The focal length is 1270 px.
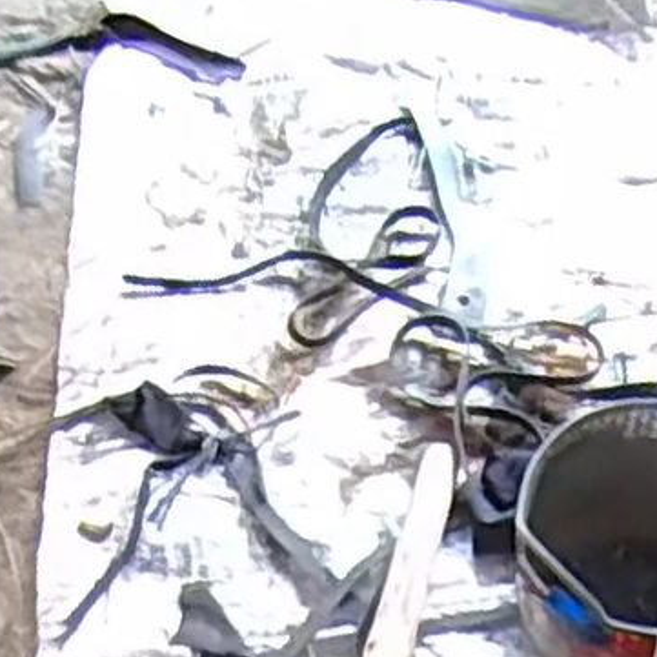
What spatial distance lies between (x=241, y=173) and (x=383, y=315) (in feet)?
0.70

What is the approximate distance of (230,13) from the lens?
1176 millimetres

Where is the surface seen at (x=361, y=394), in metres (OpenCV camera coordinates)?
(0.023, 0.045, 0.886)

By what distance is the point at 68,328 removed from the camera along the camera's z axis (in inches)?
36.96

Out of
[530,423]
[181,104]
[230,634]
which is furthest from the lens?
[181,104]

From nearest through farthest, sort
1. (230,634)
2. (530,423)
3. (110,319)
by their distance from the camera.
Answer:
(230,634)
(530,423)
(110,319)

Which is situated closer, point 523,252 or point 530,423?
point 530,423

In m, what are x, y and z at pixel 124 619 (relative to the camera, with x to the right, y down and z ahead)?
(-0.119, 0.171, 0.760)

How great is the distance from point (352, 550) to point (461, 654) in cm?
9.7

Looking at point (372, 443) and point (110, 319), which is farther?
point (110, 319)

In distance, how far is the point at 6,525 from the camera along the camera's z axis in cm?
82.6

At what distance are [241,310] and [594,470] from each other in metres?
0.31

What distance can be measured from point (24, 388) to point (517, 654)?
1.304 ft

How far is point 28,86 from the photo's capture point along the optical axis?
113.9 cm

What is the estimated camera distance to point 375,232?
1.03 metres

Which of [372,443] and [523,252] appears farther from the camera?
[523,252]

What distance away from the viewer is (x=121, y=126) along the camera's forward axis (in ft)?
3.57

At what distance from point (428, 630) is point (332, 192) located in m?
0.42

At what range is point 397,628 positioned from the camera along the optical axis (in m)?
0.69

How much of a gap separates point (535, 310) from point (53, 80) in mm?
497

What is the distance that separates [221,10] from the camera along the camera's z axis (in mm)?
1183

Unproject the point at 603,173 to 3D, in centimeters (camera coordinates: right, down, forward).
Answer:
(23.1, -13.0, 106.0)

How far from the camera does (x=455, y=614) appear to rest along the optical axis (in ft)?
2.45
